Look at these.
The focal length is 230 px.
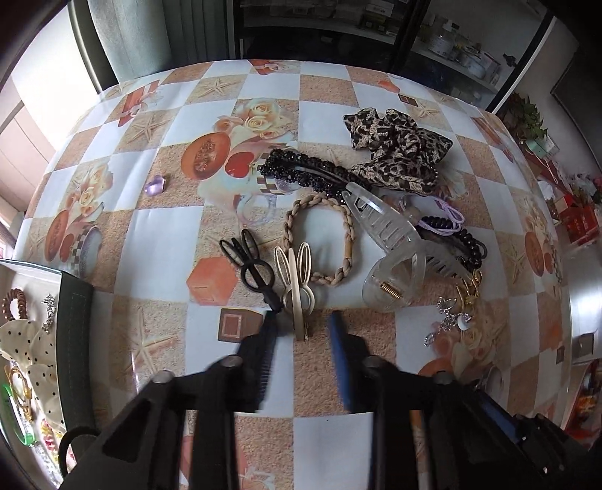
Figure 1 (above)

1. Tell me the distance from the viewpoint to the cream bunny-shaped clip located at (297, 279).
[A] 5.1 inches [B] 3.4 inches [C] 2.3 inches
A
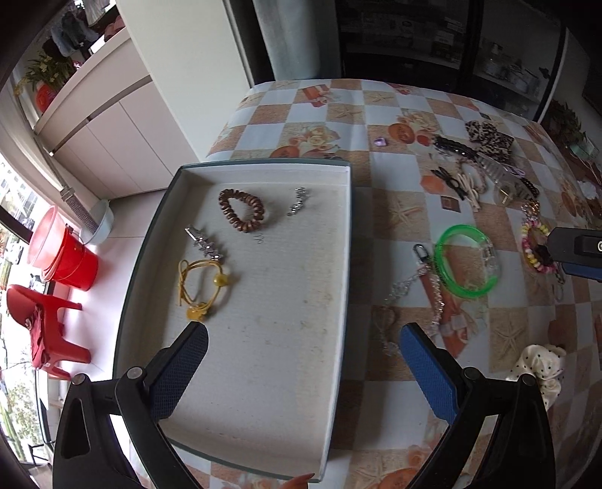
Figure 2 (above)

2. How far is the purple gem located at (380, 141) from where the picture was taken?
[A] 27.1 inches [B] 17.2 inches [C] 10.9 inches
C
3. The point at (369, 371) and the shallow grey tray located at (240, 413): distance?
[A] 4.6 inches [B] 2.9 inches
A
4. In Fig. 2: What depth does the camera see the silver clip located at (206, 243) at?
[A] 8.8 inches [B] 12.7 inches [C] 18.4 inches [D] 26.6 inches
A
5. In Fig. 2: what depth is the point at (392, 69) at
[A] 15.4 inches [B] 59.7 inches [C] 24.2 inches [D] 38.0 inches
C
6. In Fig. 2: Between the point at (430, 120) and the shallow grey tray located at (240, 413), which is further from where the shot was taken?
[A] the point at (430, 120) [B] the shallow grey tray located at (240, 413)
A
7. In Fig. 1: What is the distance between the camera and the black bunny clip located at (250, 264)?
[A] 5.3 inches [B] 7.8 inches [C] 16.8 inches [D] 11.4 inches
A
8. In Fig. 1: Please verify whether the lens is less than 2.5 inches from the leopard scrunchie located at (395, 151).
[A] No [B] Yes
A
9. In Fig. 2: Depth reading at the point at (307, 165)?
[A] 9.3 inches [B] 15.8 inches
A
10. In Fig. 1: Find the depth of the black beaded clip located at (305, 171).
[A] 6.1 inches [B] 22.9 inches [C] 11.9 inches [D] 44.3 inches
A
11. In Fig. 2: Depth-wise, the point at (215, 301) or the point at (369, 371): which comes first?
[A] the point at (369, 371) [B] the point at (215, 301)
A
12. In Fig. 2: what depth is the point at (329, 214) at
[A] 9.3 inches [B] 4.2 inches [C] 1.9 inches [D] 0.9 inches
A
